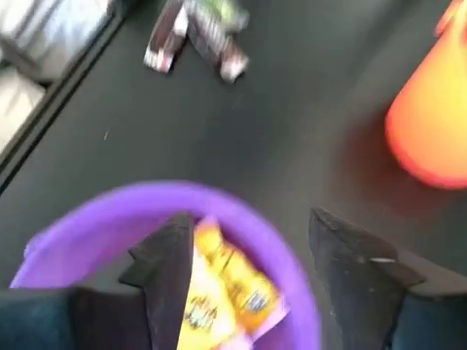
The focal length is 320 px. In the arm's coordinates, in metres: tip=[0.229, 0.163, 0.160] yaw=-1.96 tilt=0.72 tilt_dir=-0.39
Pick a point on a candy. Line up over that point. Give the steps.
Candy: at (221, 286)
Where the gripper would land: (238, 250)
Offset right in the image ≈ -0.009 m
Offset up in the image ≈ -0.018 m
Image right, in the arm's axes = (cos(yaw), sin(yaw)) = (cos(-1.96), sin(-1.96)) = (-0.379, -0.925)
Image up, in the arm's axes = (-sin(yaw), cos(yaw)) = (0.925, -0.379)
Move = offset right × image right + offset up × image up = -0.009 × (-0.379, -0.925) + (-0.018) × (0.925, -0.379) = (-0.013, 0.015) m
Target = tip + move = (0.229, 0.163) + (-0.013, 0.015) = (0.216, 0.178) m
Distance to move = √((-0.013)² + 0.015²) = 0.01985 m
Lined up before the move (within 0.02 m)? 0.01985 < 0.02, so yes
